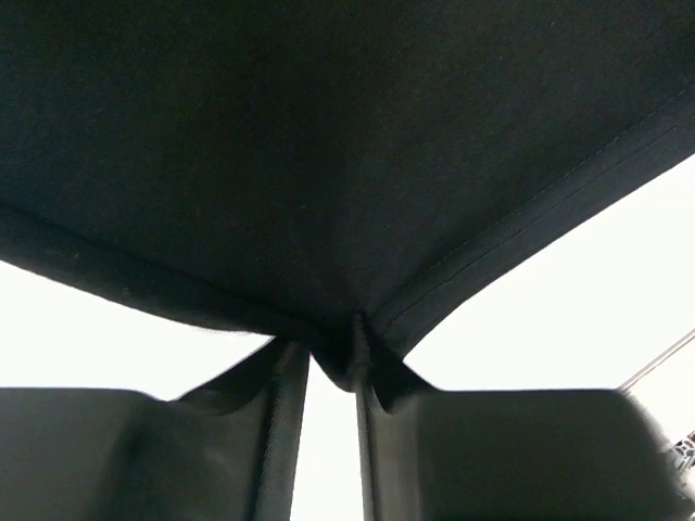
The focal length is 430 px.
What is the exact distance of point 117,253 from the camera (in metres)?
0.097

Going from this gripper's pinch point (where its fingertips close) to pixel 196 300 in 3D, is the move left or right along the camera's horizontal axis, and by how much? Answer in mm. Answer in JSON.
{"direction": "left", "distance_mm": 33}

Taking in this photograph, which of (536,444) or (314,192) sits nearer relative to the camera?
(536,444)

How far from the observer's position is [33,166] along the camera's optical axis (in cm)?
8.1

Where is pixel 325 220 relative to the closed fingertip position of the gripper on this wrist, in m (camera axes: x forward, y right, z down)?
(-0.031, 0.000, -0.029)

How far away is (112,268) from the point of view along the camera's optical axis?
9.6 cm

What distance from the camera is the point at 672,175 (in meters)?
0.211

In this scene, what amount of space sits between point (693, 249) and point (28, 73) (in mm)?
351

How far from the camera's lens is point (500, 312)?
212mm

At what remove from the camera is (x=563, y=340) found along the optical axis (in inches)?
10.56

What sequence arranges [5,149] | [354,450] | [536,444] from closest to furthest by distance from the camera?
1. [536,444]
2. [5,149]
3. [354,450]

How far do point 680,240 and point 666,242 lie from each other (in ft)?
0.051

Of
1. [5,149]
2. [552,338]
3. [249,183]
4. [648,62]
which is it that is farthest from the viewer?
[552,338]

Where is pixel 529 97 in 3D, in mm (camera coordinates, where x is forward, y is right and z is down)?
(120, 51, -47)

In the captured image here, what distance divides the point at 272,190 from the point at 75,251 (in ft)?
0.150

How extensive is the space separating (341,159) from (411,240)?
38 mm

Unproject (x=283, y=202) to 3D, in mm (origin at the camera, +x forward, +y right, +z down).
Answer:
(111, -16, -16)

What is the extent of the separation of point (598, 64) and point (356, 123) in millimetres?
74

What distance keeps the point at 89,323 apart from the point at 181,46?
0.075 meters

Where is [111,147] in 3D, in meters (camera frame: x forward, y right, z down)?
(0.086, -0.048, -0.024)

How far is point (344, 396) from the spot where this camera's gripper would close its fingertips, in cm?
6.2

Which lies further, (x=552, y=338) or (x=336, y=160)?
(x=552, y=338)

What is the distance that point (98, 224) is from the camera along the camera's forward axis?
92mm

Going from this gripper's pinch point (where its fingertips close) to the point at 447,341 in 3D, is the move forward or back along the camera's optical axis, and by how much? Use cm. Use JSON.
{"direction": "forward", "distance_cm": 5.7}

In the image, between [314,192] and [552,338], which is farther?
[552,338]

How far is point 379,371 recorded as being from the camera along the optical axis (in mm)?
88

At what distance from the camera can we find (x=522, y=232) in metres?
0.143
